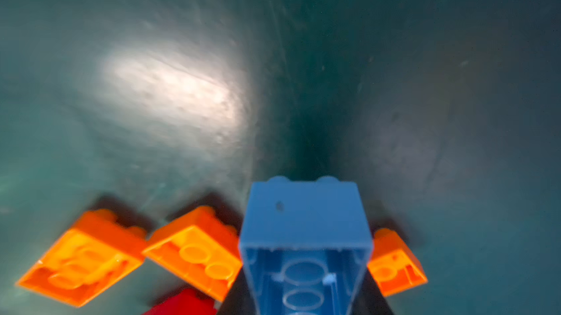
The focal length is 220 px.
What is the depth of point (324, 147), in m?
0.092
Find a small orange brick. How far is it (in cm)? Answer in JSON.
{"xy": [396, 270], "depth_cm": 11.3}
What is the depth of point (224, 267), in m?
0.110
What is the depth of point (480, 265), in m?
0.139
